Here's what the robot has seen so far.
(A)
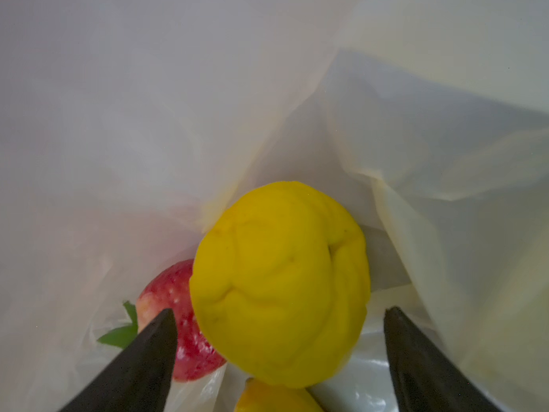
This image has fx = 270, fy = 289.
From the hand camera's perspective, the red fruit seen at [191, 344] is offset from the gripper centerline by 3 cm down.
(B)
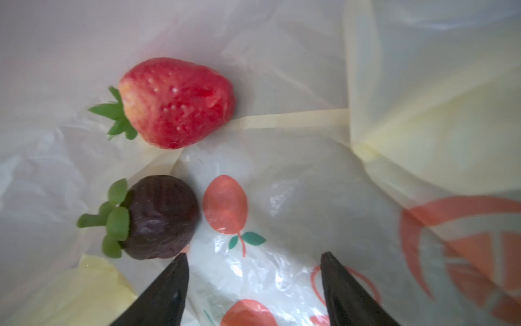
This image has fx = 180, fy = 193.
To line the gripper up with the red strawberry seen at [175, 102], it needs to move 5 cm left.
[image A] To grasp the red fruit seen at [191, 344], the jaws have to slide left.
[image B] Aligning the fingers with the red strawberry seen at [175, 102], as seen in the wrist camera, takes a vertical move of 7 cm up.
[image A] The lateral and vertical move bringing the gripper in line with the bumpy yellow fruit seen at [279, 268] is 0 cm right and 2 cm up.
